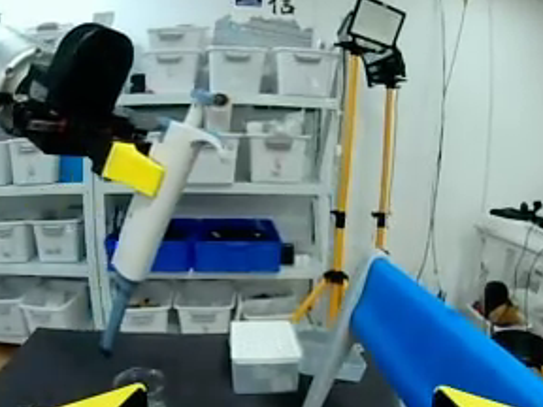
> What's the actual width across the white box seen at (x=266, y=349) (cm)? No need to be exact.
10 centimeters
> How far is the white box seen at (x=266, y=349) from where the picture was taken (cm)? No need to be exact.
60 centimeters
